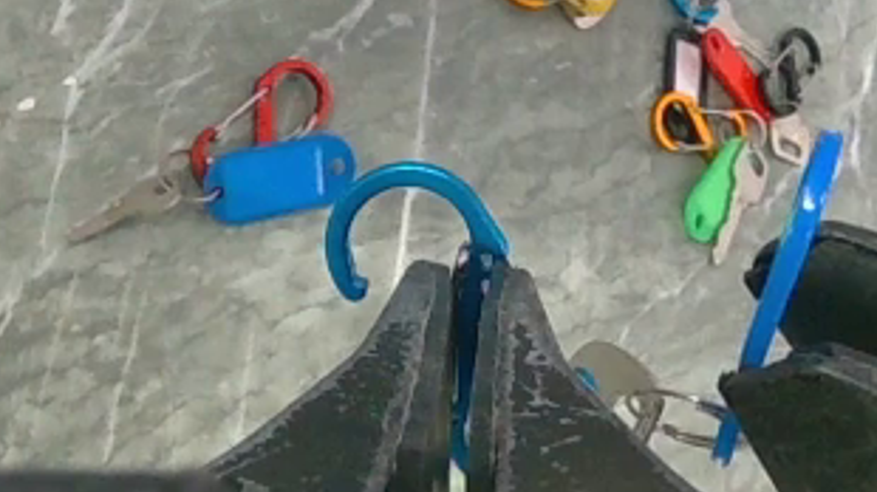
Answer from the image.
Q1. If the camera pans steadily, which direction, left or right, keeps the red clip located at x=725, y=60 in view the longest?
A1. Right

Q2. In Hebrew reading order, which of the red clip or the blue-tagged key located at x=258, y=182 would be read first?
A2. The red clip

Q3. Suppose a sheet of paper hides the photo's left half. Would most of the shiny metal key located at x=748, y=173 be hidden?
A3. No

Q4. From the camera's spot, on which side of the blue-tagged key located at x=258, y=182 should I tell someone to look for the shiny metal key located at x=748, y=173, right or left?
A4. Right

